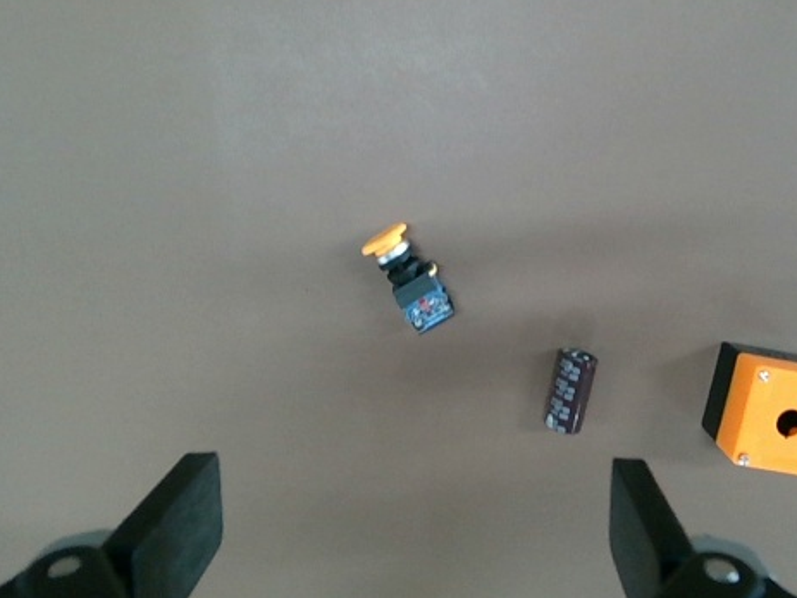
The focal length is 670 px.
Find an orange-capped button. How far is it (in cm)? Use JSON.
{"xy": [408, 278], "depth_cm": 50.2}
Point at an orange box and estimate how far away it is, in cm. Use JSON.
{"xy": [775, 412], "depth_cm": 48.7}
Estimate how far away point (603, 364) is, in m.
0.543
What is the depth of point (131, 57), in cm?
49.8
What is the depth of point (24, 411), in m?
0.535
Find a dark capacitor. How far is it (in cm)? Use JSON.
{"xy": [572, 386], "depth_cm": 51.7}
